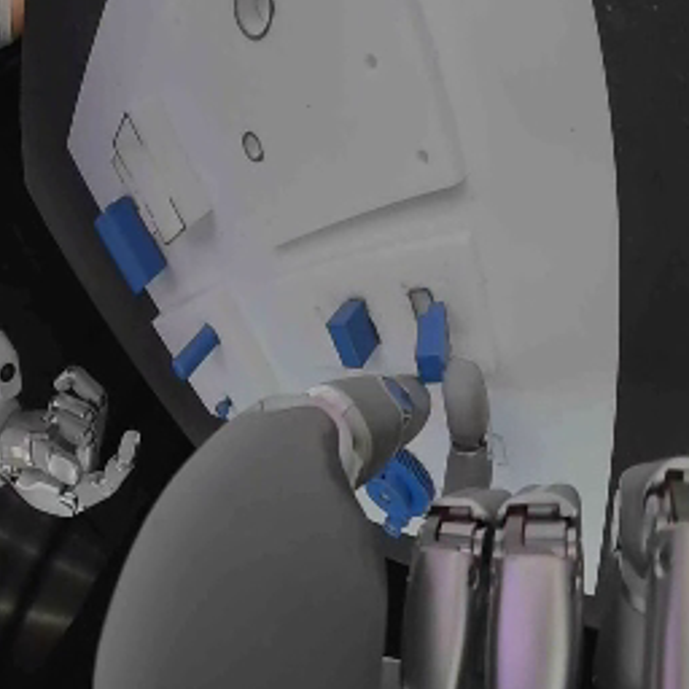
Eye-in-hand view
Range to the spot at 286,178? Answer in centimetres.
16.1
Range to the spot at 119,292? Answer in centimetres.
42.1
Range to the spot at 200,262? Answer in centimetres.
25.8
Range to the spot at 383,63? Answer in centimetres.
11.1
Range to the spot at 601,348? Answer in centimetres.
11.6
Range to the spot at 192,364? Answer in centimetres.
25.7
